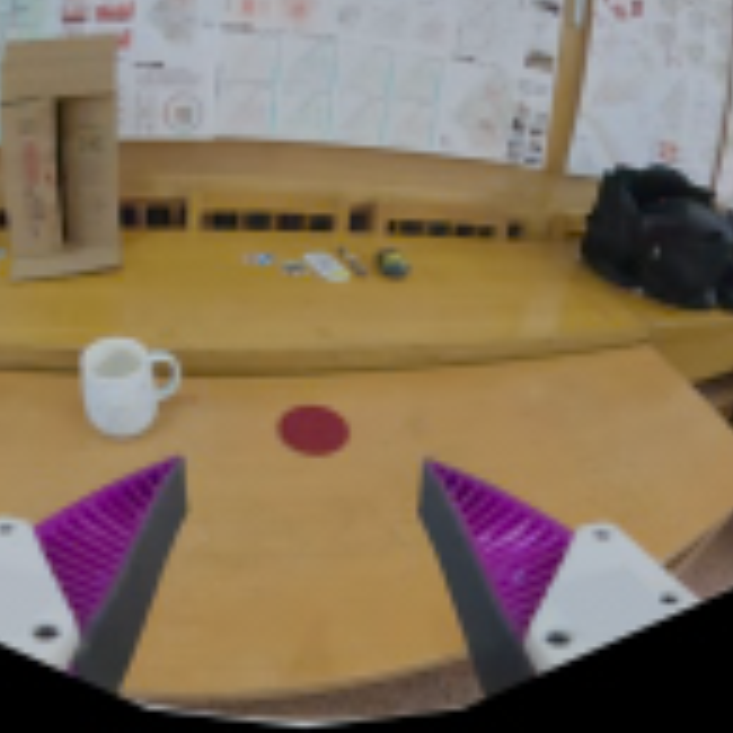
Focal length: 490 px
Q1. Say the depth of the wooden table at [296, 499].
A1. Around 534 millimeters

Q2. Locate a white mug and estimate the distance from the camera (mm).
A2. [132, 386], 501 millimeters

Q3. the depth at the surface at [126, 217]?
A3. Around 962 millimeters

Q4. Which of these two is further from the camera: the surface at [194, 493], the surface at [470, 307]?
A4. The surface at [470, 307]

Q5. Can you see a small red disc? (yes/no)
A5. Yes

